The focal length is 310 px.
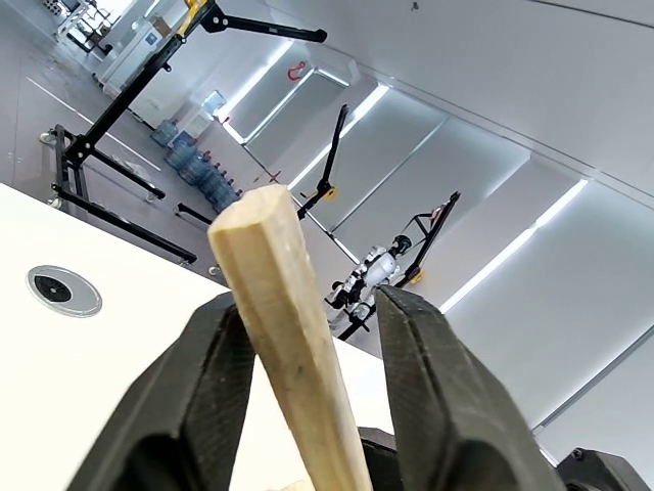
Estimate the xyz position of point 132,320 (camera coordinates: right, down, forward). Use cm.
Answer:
(-19.2, 5.2, 30.8)

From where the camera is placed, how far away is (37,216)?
1.020 ft

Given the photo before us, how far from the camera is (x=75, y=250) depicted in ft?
1.047

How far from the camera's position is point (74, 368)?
8.85 inches

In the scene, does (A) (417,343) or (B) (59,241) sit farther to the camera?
(B) (59,241)

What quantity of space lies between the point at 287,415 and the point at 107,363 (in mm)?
241

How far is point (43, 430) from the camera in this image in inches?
7.09

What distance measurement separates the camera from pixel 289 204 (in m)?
0.079

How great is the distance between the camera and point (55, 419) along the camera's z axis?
0.623ft

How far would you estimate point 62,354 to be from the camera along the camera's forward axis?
0.741 feet

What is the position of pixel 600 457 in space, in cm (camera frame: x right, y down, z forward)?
(10.4, 7.2, 11.6)

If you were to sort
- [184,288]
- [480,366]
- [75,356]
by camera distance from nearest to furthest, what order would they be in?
1. [480,366]
2. [75,356]
3. [184,288]

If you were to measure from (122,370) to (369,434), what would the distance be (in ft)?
0.725

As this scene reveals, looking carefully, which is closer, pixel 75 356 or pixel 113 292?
pixel 75 356

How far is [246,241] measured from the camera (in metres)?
0.063

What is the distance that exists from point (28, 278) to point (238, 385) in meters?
0.281

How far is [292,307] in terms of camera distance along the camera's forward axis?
69 millimetres

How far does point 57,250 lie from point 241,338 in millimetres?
327

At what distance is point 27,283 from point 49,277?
0.023 meters

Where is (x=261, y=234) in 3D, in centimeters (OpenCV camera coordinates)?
(-1.3, -0.7, 6.3)

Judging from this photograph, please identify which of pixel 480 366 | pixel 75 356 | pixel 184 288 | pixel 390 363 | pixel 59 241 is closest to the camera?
pixel 480 366

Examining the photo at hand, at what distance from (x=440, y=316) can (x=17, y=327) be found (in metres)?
0.282

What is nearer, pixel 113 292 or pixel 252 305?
pixel 252 305
